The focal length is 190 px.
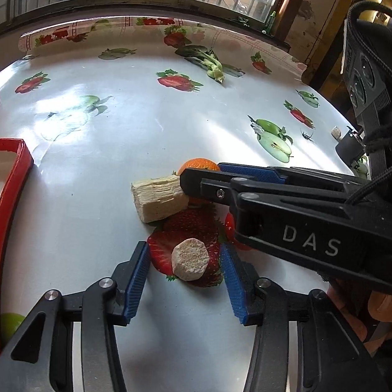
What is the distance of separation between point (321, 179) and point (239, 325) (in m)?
0.11

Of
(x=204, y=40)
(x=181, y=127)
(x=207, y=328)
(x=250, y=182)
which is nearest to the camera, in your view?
(x=250, y=182)

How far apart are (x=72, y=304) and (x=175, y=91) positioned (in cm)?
27.6

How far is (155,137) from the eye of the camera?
0.612ft

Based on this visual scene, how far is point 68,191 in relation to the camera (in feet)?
0.43

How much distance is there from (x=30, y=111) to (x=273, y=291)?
0.31 meters

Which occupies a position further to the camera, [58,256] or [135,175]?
[135,175]

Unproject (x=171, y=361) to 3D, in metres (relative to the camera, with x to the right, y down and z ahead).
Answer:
(-0.013, 0.106, 0.088)

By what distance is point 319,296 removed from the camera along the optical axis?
0.07 metres

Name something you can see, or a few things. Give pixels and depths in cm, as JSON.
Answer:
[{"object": "ridged pale block", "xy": [160, 198], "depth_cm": 12.3}]

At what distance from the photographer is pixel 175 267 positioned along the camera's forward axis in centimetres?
11.2

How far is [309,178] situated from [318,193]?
0.05 metres

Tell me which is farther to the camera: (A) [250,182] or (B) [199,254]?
(B) [199,254]

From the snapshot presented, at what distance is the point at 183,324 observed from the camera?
10.5 centimetres

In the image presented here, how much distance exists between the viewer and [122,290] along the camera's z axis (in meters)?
0.07

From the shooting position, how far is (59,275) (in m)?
0.10

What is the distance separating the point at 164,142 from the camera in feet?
0.61

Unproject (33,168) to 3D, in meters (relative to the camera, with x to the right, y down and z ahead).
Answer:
(-0.151, -0.026, 0.130)
